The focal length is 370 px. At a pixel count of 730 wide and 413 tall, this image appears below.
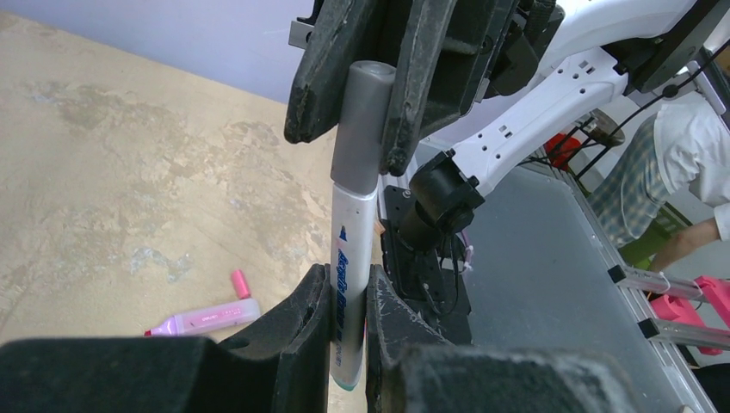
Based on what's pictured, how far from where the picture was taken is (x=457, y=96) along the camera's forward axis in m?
0.130

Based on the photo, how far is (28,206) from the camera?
35.9 cm

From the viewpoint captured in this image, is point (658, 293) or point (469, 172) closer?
point (469, 172)

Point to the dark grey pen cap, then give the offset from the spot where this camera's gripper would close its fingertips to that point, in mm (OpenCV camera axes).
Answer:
(363, 120), offset (6, -43, -67)

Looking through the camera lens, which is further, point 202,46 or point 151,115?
point 202,46

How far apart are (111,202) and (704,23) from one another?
23.65 inches

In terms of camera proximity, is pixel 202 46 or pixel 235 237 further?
pixel 202 46

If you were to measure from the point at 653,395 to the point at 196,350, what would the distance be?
0.760m

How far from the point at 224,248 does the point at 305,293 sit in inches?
13.70

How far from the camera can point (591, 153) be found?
235.9 cm

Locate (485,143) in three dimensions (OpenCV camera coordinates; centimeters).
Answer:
(13.5, -7.8, 43.2)

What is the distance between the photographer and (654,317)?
0.713m

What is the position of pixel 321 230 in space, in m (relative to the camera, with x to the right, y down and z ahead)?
(-0.065, 0.027, 0.501)

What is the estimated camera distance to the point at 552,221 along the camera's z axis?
0.788m

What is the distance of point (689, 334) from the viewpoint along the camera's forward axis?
0.697 m

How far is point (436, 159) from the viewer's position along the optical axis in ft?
1.493

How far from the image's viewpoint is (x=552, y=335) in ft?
1.843

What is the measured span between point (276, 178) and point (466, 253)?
12.20 inches
